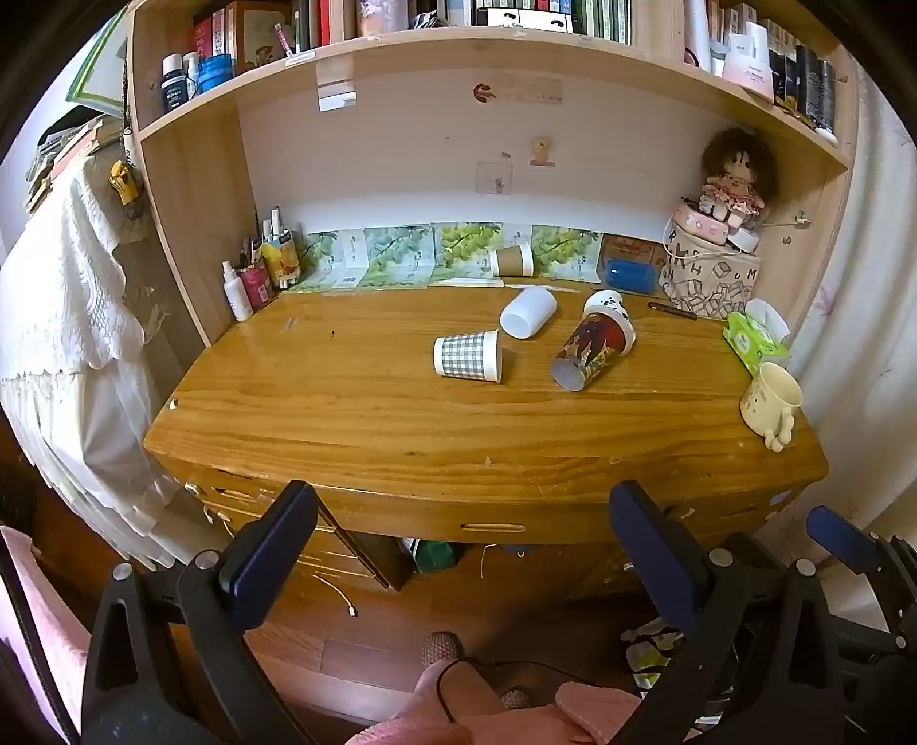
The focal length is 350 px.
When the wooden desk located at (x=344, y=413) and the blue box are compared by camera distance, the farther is the blue box.
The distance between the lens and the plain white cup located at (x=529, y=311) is 53 cm.
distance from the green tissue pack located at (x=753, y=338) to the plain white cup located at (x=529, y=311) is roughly 42 cm
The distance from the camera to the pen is 61 cm.
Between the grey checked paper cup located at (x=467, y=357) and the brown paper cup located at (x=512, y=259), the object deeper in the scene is the brown paper cup.
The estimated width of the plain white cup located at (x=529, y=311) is 6 cm.
